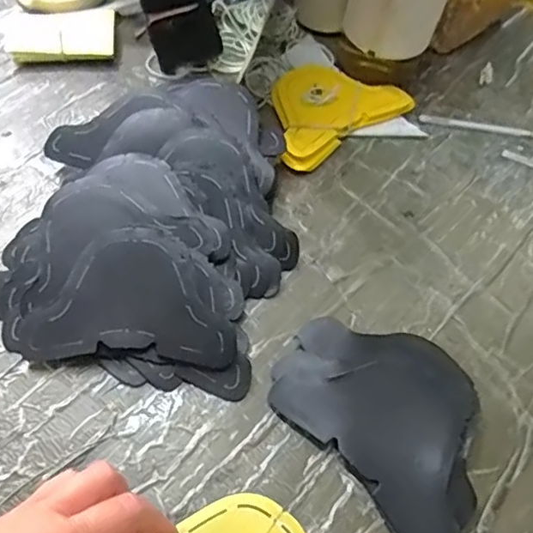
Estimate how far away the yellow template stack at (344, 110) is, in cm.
50.7
